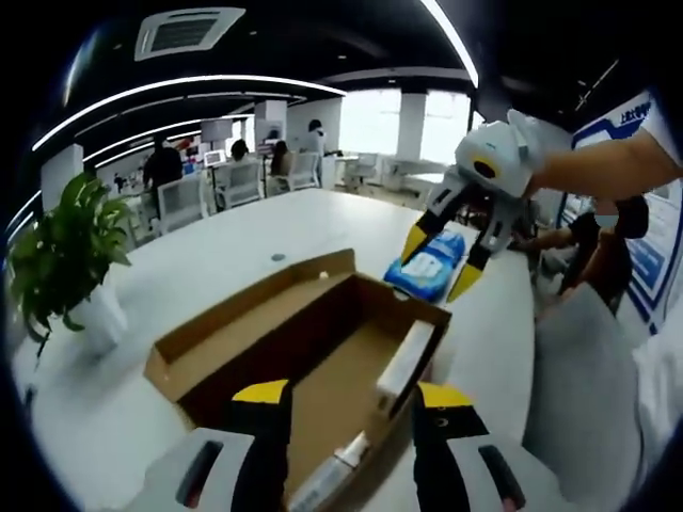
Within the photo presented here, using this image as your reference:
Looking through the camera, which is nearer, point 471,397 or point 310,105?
point 471,397

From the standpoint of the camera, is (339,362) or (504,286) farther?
(504,286)

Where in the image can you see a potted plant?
[64, 256]

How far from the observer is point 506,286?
19.17 inches

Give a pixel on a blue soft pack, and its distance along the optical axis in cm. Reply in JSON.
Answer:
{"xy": [425, 273], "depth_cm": 43.6}

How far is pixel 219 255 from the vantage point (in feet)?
1.78

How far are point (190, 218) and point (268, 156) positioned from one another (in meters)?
2.15

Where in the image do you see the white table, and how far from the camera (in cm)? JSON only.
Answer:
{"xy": [203, 267], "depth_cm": 48.8}

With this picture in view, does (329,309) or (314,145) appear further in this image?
(314,145)

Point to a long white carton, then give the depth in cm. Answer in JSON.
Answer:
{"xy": [407, 361], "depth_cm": 23.3}

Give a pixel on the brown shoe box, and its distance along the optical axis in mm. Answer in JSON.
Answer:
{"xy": [320, 352], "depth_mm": 306}

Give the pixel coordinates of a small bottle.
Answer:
(333,482)

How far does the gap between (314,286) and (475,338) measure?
291mm

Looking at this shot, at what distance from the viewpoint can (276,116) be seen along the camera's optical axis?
4598 millimetres

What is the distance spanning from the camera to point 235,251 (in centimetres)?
56.4

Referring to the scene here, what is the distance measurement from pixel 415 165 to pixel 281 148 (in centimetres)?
311.2

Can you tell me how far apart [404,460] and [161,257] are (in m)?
0.79

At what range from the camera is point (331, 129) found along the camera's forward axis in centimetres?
508.5

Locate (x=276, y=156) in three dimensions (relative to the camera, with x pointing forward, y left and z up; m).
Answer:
(2.834, 1.115, 1.770)

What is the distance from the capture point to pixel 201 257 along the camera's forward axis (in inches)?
20.77

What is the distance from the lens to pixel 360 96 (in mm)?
4363

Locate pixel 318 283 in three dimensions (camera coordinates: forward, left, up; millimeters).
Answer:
(354, 54, -11)

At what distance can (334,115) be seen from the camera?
15.974ft
